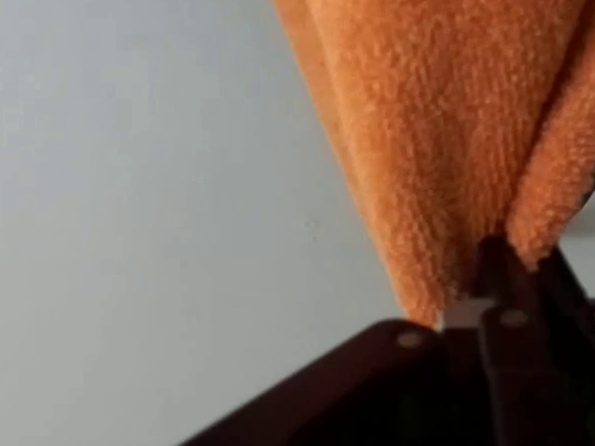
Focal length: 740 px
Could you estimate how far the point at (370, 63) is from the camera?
16.0 cm
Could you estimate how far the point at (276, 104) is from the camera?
52.3 cm
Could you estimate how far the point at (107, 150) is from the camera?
49.4 cm
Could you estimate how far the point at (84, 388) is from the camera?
46.1 cm
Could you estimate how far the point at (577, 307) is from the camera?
12.7 cm
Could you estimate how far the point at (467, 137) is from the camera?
16.2 cm
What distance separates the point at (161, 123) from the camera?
50.4 cm
